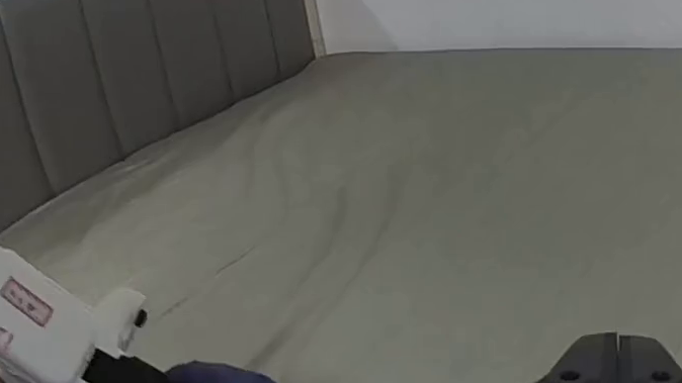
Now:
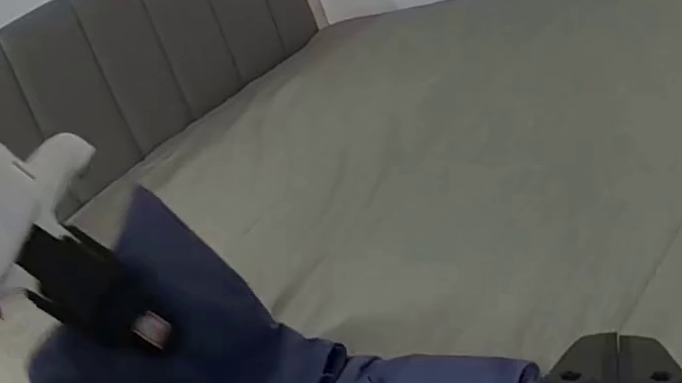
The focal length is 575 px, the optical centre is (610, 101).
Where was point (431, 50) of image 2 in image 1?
[435, 99]
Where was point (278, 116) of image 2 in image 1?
[272, 142]
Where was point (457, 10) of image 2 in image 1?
[462, 62]
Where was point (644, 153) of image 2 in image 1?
[657, 239]
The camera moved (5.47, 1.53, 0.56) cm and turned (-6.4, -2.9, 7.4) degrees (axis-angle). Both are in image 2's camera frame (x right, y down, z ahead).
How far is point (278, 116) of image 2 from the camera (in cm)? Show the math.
In image 1: (272, 142)
Lens distortion: too large to triangulate
Estimated depth ≈ 86.4 cm
